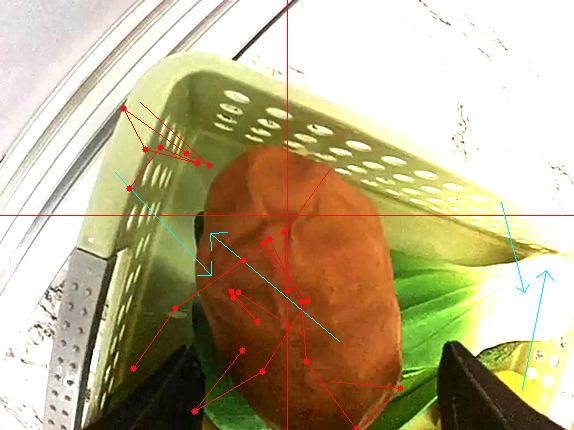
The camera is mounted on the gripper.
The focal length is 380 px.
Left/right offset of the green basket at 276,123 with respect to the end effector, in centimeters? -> left 1.6
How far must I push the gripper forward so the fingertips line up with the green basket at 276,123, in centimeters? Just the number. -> 6.7
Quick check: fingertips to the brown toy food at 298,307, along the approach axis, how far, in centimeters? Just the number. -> 0.7
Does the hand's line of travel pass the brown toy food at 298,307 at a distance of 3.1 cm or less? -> yep
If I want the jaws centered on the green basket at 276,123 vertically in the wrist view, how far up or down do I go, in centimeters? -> up 4.6
